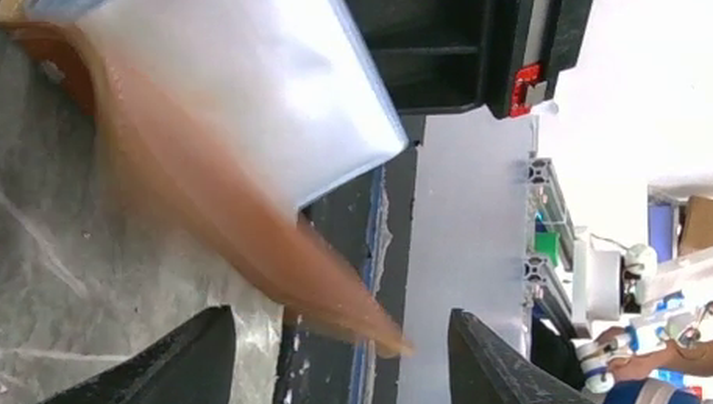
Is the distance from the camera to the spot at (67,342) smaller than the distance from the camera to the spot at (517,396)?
no

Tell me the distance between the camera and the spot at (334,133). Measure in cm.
20 cm

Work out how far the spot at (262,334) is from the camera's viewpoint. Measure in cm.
26 cm

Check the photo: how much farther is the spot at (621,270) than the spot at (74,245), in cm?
83 cm

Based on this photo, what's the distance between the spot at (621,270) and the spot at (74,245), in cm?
96 cm

